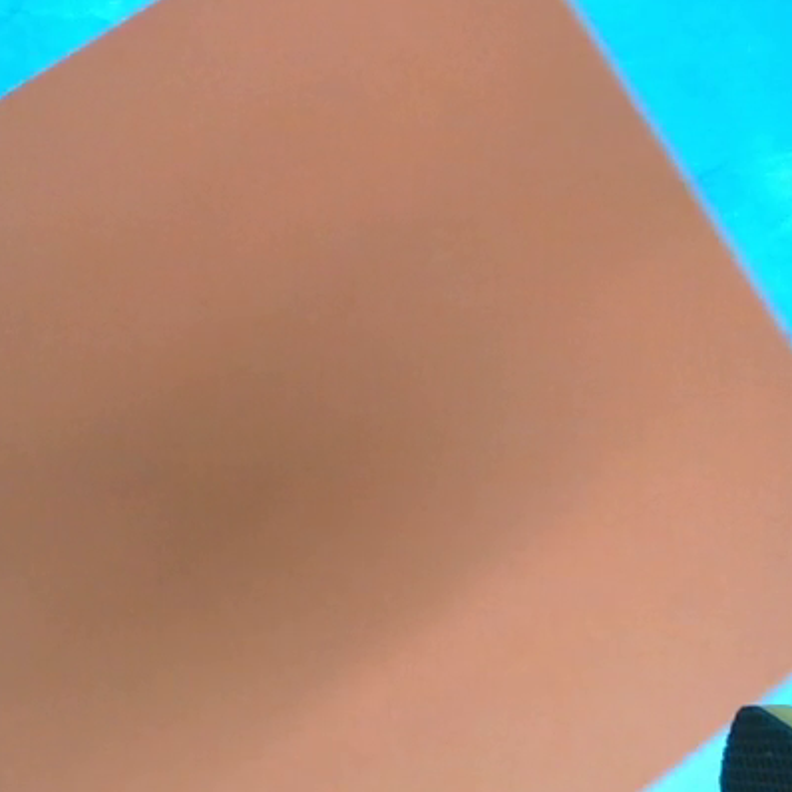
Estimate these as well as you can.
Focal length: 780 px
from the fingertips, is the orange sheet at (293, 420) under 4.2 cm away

No.

